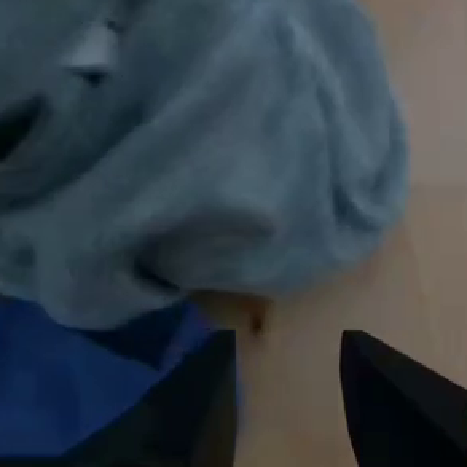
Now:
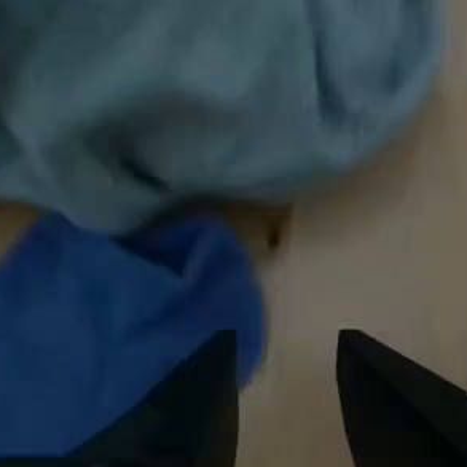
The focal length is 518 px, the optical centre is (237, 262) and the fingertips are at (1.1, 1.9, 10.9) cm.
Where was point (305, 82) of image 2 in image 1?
[323, 193]
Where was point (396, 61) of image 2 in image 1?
[381, 173]
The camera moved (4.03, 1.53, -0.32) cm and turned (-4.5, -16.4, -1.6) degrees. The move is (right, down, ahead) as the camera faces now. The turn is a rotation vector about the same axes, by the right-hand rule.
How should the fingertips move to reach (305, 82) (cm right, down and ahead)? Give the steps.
Match in image 1: (323, 193)
Lens distortion: small
Without the rotation = (323, 193) rotated by (4.5, 16.4, 1.6) degrees = (493, 147)
Parallax in x = 493 − 305 = 188 px
Pixels from centre = 493 − 237 = 256 px
Depth = (focal length × move right − pixels from centre × move ahead) / parallax = (518 × 4.03 − 256 × (-0.32)) / 188 = (2087.54 − (-81.92)) / 188 = 2169.46 / 188 = 11.5 cm
Right of the camera = (x − centre x) × depth / focal length = (305 − 237) × 11.5 / 518 = 1.5 cm
Down from the camera = (y − centre y) × depth / focal length = (82 − 262) × 11.5 / 518 = -4.0 cm
From the fingertips = (right, down, depth) − fingertips = (1.5, -4.0, 11.5) − (1.1, 1.9, 10.9) = (0.4, -5.9, 0.6) cm
Would closing now pinch that exact spot? no
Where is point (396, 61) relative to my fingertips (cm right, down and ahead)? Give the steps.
Match in image 1: (381, 173)
Lens distortion: small
Without the rotation = (381, 173) rotated by (4.5, 16.4, 1.6) degrees = (568, 122)
Parallax in x = 568 − 396 = 172 px
Pixels from centre = 568 − 237 = 331 px
Depth = (focal length × move right − pixels from centre × move ahead) / parallax = (518 × 4.03 − 331 × (-0.32)) / 172 = (2087.54 − (-105.92)) / 172 = 2193.46 / 172 = 12.8 cm
Right of the camera = (x − centre x) × depth / focal length = (396 − 237) × 12.8 / 518 = 3.9 cm
Down from the camera = (y − centre y) × depth / focal length = (61 − 262) × 12.8 / 518 = -5.0 cm
From the fingertips = (right, down, depth) − fingertips = (3.9, -5.0, 12.8) − (1.1, 1.9, 10.9) = (2.8, -6.9, 1.9) cm
Would closing now pinch that exact spot? no
